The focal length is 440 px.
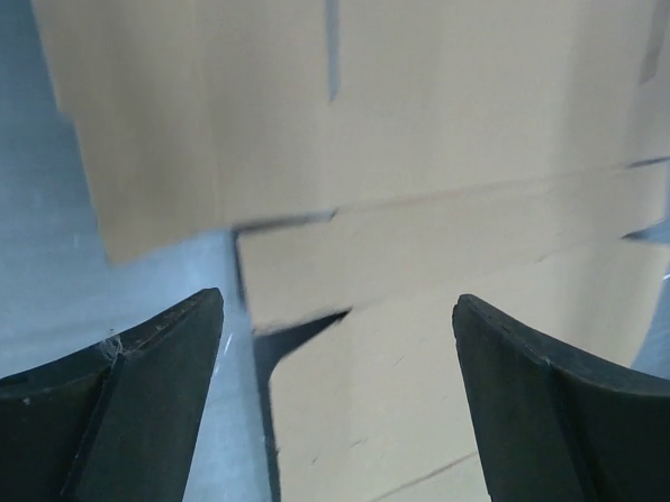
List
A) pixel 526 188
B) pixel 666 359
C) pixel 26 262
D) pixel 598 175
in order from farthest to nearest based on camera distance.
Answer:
pixel 666 359
pixel 598 175
pixel 526 188
pixel 26 262

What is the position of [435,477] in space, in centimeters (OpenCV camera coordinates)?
(8.6, 19.3, 37.3)

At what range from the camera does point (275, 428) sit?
28.3 centimetres

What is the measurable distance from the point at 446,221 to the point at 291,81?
134 millimetres

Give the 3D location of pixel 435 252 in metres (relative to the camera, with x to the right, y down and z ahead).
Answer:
(0.066, 0.001, 0.290)

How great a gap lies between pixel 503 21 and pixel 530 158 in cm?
9.1

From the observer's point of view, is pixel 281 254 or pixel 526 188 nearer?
pixel 281 254

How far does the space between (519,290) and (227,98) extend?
25.7cm

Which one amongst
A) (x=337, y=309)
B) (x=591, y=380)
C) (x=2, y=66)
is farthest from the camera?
(x=337, y=309)

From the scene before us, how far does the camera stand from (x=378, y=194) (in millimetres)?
257

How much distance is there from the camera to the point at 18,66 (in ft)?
0.559

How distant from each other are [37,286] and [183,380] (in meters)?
0.128

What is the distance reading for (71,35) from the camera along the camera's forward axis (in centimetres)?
17.4

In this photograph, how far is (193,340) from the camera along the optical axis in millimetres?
123

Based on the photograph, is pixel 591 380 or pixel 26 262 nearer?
pixel 591 380

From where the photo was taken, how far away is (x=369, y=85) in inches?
9.17

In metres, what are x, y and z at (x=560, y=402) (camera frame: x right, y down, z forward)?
(0.040, 0.027, 0.077)

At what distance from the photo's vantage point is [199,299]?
13.3 centimetres

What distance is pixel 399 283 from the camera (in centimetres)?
28.6

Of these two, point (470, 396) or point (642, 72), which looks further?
point (642, 72)

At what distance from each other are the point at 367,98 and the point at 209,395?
18.9 centimetres

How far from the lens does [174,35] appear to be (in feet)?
0.618

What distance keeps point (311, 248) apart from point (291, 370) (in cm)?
7.9
